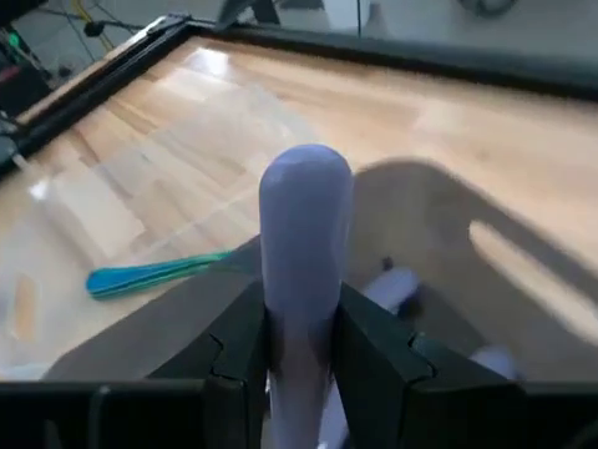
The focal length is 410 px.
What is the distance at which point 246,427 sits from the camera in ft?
0.208

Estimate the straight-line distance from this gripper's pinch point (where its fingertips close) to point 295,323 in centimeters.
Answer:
2.2

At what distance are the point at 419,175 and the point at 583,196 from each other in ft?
0.405

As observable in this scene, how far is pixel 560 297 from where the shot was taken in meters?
0.219

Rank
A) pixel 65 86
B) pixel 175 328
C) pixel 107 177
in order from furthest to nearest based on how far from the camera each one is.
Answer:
pixel 65 86
pixel 107 177
pixel 175 328

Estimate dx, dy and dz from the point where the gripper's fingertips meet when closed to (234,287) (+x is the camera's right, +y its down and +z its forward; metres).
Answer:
(-0.032, 0.011, 0.077)

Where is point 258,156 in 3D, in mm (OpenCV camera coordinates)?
(-39, -65, 381)

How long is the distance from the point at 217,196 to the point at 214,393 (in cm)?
32.7

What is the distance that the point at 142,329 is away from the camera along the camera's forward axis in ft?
0.604

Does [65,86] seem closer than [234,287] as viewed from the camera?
No

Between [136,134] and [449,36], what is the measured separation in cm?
202.4

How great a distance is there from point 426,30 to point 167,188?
2.208 meters

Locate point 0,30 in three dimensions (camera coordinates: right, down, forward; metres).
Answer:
(-0.666, -0.433, 0.835)

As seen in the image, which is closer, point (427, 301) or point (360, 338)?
point (360, 338)

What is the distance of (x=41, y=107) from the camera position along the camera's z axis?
63.1 centimetres

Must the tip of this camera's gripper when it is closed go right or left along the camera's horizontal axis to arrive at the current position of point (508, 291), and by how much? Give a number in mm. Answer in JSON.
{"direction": "right", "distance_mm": 113}

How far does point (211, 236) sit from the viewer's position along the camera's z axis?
12.89 inches

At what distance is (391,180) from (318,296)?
0.431 ft

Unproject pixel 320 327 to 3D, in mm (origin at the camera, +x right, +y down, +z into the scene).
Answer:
(5, 23, 89)

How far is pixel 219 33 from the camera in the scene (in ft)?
1.899

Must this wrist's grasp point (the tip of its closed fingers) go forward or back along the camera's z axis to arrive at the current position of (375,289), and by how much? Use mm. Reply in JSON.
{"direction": "forward", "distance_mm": 117}

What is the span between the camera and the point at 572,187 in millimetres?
262

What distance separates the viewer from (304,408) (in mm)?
100

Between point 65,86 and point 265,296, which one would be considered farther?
point 65,86

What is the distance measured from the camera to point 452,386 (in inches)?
2.32

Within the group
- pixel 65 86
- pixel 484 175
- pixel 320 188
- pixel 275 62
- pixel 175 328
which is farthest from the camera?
pixel 65 86

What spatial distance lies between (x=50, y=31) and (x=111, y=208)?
360.7cm
